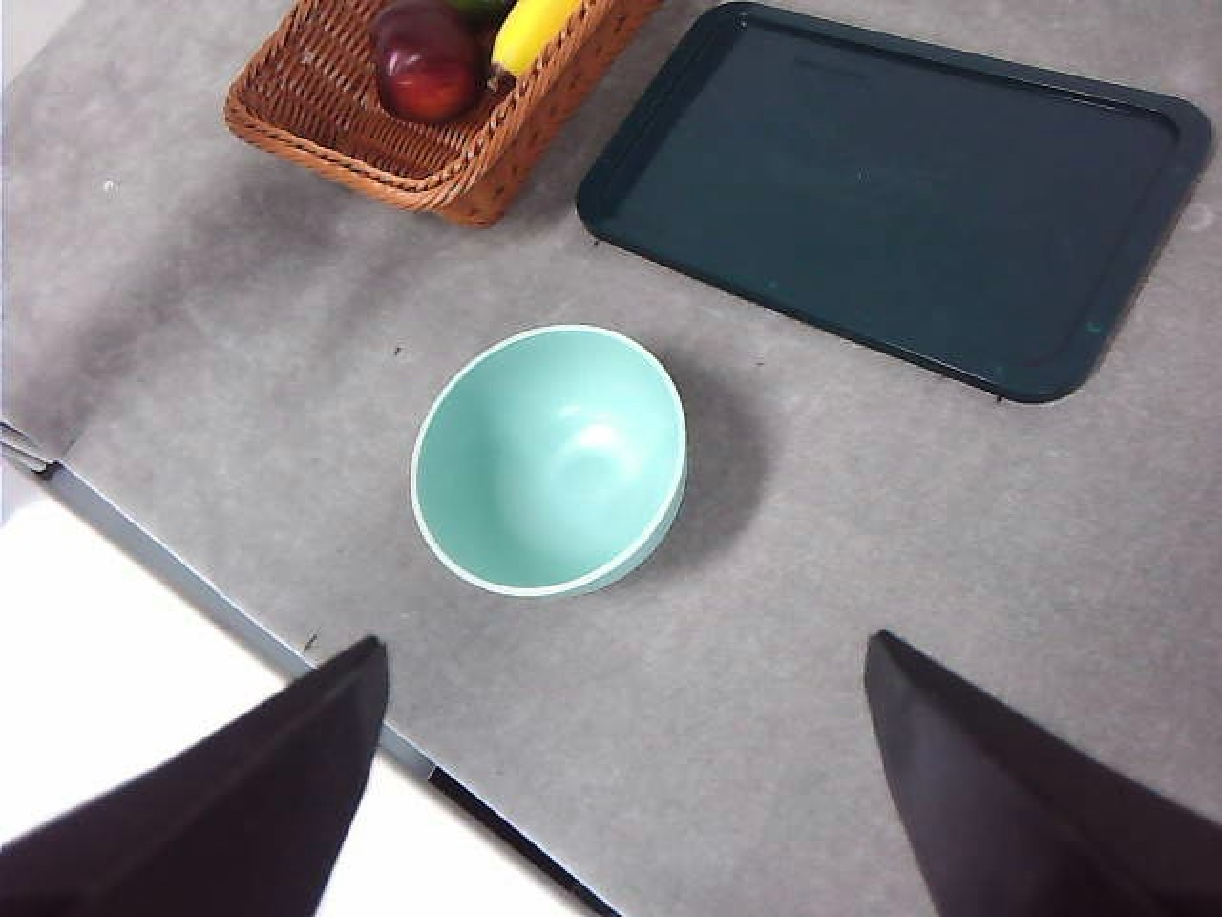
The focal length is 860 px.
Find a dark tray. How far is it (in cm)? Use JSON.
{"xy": [898, 191], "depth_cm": 41.0}
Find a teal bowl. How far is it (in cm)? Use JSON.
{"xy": [550, 461], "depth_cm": 39.4}
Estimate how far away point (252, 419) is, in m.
0.47
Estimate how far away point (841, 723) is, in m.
0.33
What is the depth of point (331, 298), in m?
0.49
